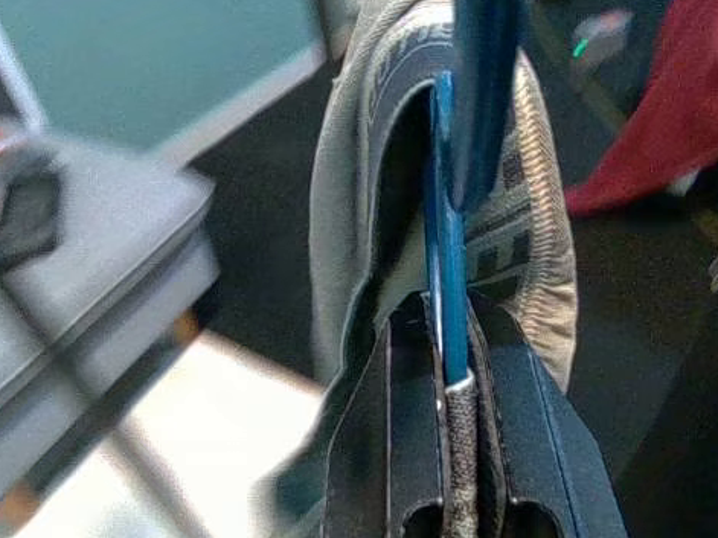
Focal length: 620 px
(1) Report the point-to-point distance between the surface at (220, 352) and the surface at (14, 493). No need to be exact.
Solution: About 32 cm.
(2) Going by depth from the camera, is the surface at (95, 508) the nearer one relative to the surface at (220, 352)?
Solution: Yes
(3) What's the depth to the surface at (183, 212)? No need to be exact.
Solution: Estimated at 89 cm.
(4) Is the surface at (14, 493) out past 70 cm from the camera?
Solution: Yes
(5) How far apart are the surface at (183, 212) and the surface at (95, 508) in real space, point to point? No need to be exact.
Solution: I'd say 41 cm.
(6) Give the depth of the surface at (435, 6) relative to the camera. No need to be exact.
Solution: Maybe 11 cm.
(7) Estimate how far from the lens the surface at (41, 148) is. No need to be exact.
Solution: I'd estimate 86 cm.
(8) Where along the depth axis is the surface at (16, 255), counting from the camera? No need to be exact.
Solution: Roughly 75 cm from the viewpoint.
